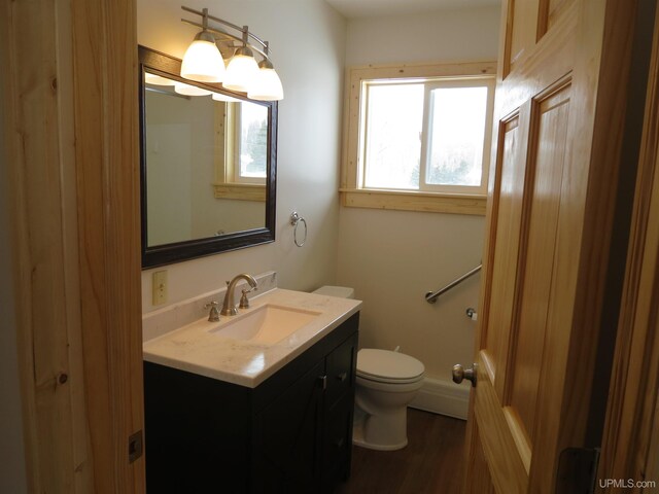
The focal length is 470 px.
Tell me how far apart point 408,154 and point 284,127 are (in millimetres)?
1036

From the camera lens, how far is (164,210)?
5.68 feet

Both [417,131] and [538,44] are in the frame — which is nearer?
[538,44]

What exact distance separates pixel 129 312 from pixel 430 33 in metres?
2.70

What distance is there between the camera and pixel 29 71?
662 millimetres

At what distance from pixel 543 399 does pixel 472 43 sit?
8.61 feet

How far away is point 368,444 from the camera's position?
104 inches

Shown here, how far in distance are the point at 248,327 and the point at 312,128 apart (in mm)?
1277

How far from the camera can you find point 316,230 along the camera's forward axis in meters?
2.92

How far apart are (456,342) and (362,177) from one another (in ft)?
4.11

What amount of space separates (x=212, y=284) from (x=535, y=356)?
151cm

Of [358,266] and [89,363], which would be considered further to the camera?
[358,266]

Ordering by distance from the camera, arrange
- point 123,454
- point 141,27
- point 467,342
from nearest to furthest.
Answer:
1. point 123,454
2. point 141,27
3. point 467,342

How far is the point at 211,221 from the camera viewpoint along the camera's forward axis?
198 centimetres

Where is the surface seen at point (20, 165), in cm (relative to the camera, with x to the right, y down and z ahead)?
(-44, -12, 68)

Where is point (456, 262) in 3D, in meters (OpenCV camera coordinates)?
(0.80, 0.10, 2.99)

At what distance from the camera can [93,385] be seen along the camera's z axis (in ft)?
2.53

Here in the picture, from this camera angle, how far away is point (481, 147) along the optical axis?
2.92 m

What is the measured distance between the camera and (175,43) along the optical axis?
1.70m

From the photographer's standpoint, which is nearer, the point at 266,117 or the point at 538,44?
the point at 538,44

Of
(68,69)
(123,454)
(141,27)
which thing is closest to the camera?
(68,69)

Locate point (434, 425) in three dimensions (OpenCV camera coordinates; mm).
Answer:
(643, 1100, 2918)

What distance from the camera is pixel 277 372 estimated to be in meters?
1.52
